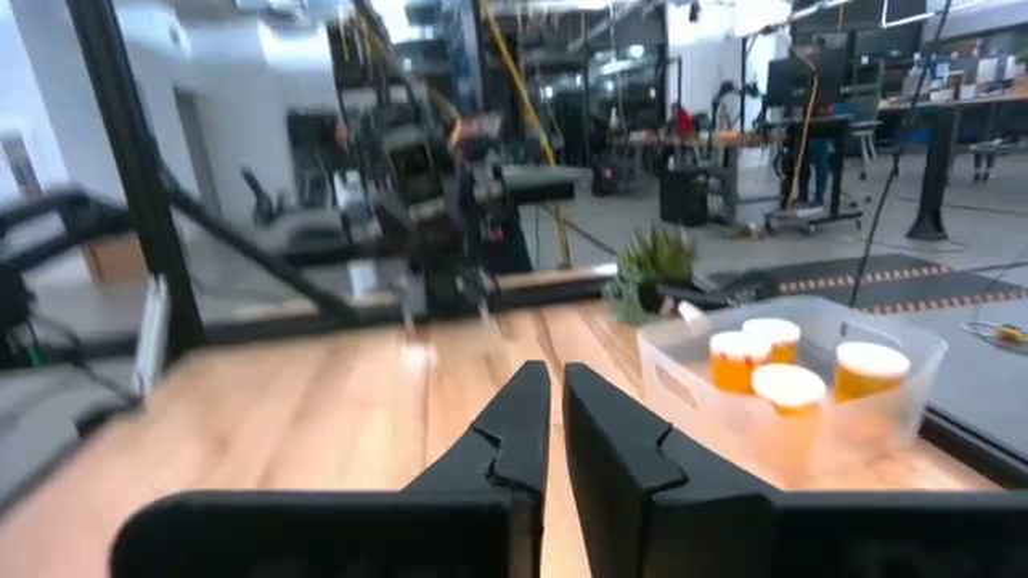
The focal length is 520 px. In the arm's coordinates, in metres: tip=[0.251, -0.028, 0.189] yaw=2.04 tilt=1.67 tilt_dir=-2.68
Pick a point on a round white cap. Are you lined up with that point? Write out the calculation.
Round white cap: pixel (776, 329)
Where the gripper would land if lowered straight down: below the picture
Offset right in the picture: about 0.208 m
Offset up in the picture: about 0.332 m
Picture right, in the arm's axes = (cos(yaw), sin(yaw)) = (cos(2.04), sin(2.04)) = (-0.452, 0.892)
Picture up, in the arm's axes = (-sin(yaw), cos(yaw)) = (-0.892, -0.452)
Move = offset right * picture right + offset up * picture up = 0.208 * (-0.452, 0.892) + 0.332 * (-0.892, -0.452) = (-0.390, 0.035) m
Target = tip + move = (0.251, -0.028) + (-0.390, 0.035) = (-0.139, 0.007) m
Distance to move = sqrt((-0.390)^2 + 0.035^2) = 0.392 m
Lined up (within 0.02 m)? 0.392 >= 0.02, so no
